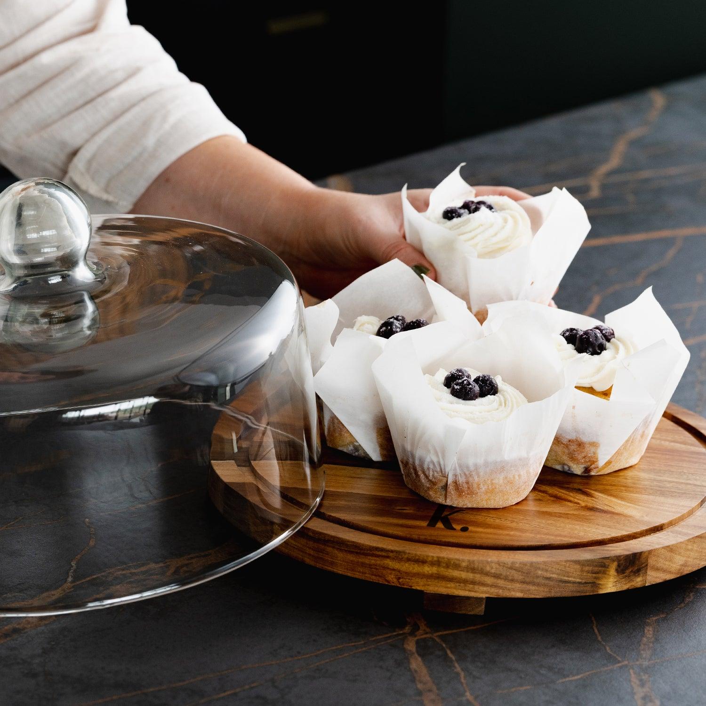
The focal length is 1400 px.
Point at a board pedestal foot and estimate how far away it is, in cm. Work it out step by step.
Pixel: (454, 604)
Edges: (423, 600), (484, 606)
Span in the image = √((484 − 423)² + (606 − 600)²) = 61 px
True span ≈ 2.9 cm
Depth = focal length × true span / span in the image = 1400 × 2.9 / 61 = 66.6 cm
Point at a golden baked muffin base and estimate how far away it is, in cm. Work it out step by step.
Pixel: (473, 482)
Edges: (405, 482), (533, 482)
Span in the image = 533 − 405 = 128 px
True span ≈ 6.5 cm
Depth = focal length × true span / span in the image = 1400 × 6.5 / 128 = 71.1 cm
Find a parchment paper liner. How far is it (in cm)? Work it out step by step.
Pixel: (464, 442)
Edges: (391, 433), (572, 389)
Span in the image = √((572 − 391)² + (433 − 389)²) = 186 px
True span ≈ 9.5 cm
Depth = focal length × true span / span in the image = 1400 × 9.5 / 186 = 71.5 cm
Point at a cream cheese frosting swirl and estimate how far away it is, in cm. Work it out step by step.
Pixel: (478, 405)
Edges: (432, 392), (525, 404)
Span in the image = √((525 − 432)² + (404 − 392)²) = 94 px
True span ≈ 4.8 cm
Depth = focal length × true span / span in the image = 1400 × 4.8 / 94 = 71.5 cm
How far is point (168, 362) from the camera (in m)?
0.621
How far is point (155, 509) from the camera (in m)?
0.631
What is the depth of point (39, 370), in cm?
61.0
